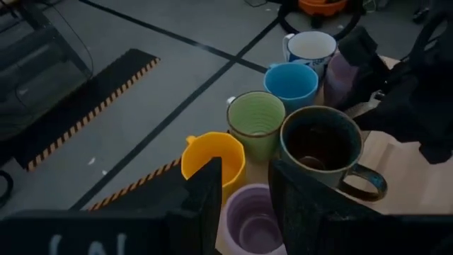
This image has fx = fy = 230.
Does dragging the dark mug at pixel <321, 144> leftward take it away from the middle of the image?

No

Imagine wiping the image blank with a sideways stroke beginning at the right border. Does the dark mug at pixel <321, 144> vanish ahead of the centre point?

Yes

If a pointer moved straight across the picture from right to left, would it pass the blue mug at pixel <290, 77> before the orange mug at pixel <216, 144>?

Yes

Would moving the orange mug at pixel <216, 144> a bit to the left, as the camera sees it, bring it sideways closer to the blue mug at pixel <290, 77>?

No

